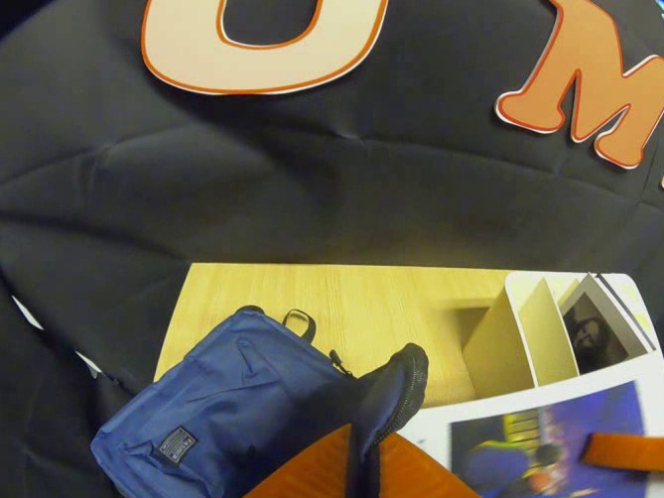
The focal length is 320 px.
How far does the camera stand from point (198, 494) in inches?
8.00

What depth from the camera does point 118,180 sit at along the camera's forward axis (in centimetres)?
39.4

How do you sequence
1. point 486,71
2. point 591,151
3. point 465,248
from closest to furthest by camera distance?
1. point 486,71
2. point 591,151
3. point 465,248

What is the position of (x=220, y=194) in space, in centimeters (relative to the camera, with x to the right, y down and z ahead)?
(-17.3, -10.0, 47.2)

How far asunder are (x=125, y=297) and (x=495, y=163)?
739 millimetres

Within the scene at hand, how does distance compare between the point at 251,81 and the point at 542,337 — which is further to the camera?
the point at 542,337

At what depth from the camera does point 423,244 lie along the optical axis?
589 mm

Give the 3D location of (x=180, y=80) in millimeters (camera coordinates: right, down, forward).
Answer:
(-184, -237, 301)

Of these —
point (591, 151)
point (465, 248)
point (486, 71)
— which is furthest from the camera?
point (465, 248)

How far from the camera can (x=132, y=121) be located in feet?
1.090

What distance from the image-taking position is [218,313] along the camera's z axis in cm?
54.2

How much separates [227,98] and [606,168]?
621 millimetres

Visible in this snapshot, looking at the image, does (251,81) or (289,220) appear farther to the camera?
(289,220)

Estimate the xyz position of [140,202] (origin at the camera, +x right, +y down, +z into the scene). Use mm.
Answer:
(-308, -95, 443)

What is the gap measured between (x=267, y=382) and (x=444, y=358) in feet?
1.055

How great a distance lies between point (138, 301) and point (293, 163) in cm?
46.8

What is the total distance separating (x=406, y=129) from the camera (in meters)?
0.382

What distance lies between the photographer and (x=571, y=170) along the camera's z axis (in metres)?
0.415

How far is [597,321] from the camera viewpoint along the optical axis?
0.321 metres

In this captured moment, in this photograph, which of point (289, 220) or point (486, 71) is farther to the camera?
point (289, 220)

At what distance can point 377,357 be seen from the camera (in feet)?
1.616

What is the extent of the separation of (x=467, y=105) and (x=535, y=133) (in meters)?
0.121

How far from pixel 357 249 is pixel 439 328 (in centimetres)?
22.9
